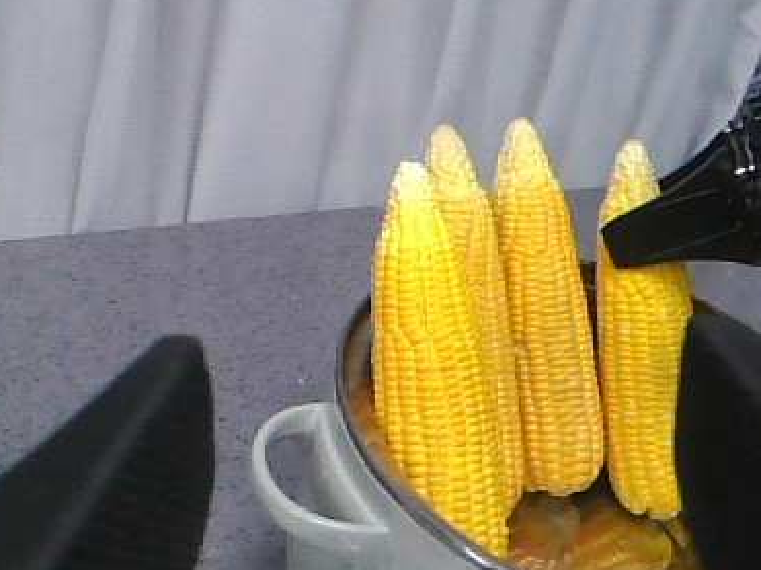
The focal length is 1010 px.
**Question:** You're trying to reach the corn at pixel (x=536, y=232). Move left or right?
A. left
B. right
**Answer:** B.

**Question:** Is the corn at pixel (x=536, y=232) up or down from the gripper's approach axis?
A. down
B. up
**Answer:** A.

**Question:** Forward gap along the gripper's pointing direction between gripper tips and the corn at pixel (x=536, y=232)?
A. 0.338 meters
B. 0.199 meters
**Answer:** A.

